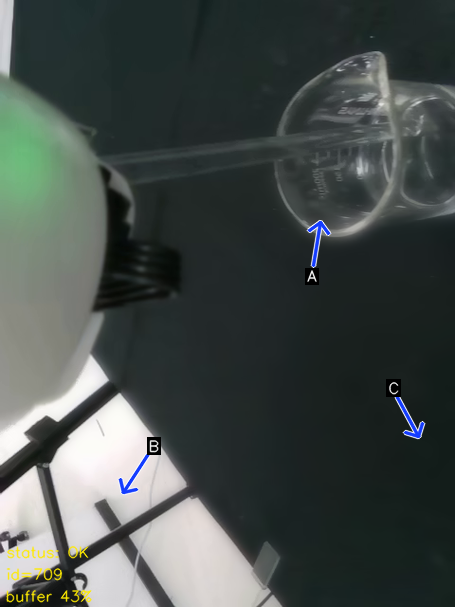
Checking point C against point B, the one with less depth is point C.
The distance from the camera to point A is 0.262 m.
